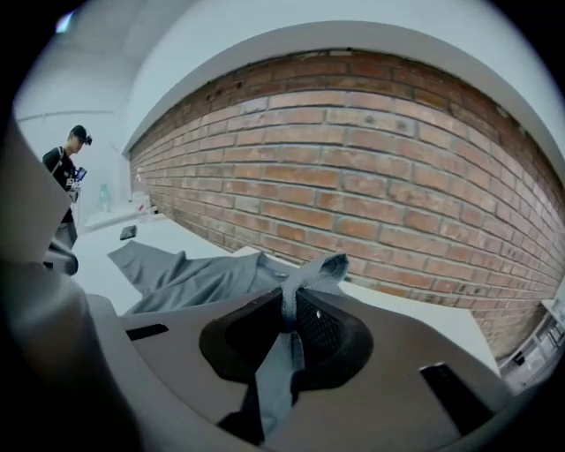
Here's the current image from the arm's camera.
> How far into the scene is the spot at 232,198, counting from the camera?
47.5cm
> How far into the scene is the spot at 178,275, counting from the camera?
26.9cm
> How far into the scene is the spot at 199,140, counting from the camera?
47.7cm
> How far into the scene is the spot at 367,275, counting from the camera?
35.9cm
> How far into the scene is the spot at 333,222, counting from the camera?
36.3cm
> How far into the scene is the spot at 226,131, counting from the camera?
41.4cm
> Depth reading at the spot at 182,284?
24.2cm
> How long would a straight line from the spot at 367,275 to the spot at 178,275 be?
52.8cm
